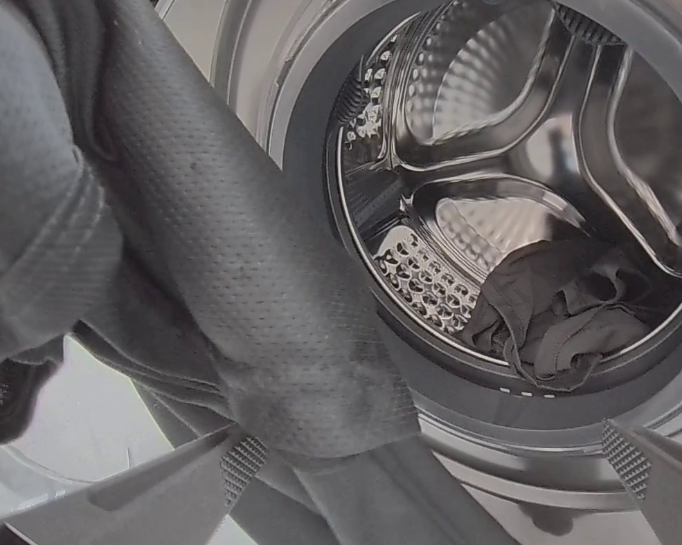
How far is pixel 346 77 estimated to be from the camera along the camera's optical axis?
0.757ft

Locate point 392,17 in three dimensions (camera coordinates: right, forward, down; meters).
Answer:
(0.022, 0.164, -0.136)

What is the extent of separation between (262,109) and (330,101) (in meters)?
0.052

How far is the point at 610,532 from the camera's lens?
0.213 metres

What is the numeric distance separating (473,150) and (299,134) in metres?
0.282

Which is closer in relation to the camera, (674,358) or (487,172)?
(674,358)

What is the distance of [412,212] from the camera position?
559mm

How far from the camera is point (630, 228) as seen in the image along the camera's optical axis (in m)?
0.332

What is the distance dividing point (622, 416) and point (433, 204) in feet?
1.393

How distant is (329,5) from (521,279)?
28.0 cm

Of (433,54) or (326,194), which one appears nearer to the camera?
(326,194)

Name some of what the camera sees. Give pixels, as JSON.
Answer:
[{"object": "garment", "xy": [177, 195]}]

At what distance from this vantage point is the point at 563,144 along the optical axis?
0.342 m

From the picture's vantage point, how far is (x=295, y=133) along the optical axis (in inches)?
9.85

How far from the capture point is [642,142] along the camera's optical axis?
288mm

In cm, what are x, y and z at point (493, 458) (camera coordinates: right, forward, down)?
(12.5, 27.6, 16.6)

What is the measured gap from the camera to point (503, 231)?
475mm

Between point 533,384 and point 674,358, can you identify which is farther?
point 533,384
